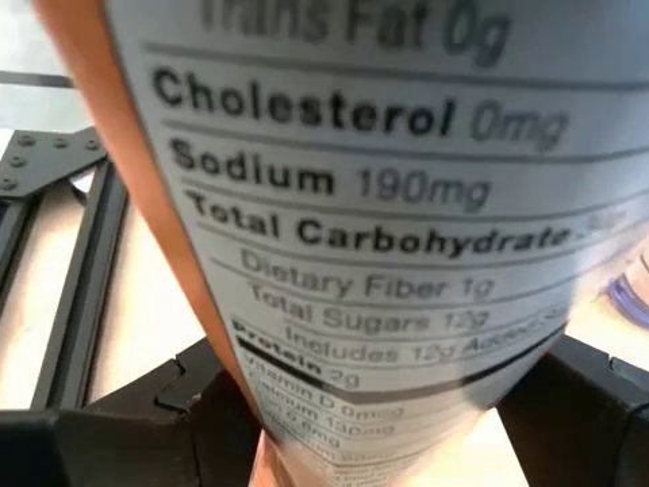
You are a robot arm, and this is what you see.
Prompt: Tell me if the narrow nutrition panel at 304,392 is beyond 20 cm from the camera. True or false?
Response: False

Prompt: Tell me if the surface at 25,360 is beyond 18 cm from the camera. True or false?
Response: True

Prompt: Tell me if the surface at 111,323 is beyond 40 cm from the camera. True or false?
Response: False

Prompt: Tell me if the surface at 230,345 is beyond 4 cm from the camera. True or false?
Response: True

